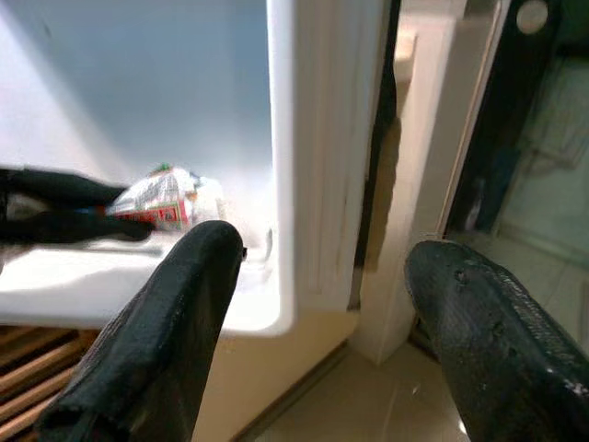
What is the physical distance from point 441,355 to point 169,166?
0.210 metres

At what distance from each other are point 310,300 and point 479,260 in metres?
0.185

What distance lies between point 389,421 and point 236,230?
0.894 meters

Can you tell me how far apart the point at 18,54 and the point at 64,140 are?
0.055 m

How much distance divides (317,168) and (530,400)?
158 millimetres

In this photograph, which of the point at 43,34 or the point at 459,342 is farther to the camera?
the point at 43,34

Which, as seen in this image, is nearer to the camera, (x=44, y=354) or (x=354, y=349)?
(x=44, y=354)

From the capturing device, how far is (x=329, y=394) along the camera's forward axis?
880mm

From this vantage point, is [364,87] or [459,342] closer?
[459,342]

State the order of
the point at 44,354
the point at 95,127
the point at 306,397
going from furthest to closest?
the point at 306,397 → the point at 44,354 → the point at 95,127

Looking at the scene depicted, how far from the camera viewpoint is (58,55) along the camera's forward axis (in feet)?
0.732

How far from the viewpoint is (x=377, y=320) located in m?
0.870

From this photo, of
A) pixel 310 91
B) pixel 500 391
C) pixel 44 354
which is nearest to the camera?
pixel 500 391

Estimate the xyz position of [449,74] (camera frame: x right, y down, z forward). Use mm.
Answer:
(257, -239, 615)

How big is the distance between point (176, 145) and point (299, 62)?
109mm

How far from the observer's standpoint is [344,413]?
2.790 ft

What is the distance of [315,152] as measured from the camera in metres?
0.198

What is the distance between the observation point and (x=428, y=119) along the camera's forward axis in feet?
2.113

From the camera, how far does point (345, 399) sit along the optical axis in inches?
34.34

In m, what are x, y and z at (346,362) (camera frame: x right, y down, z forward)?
(0.130, 0.365, 0.939)

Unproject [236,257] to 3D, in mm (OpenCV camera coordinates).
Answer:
(-16, 11, 101)

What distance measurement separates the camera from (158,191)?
0.217 meters

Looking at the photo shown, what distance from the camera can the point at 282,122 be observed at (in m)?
0.173
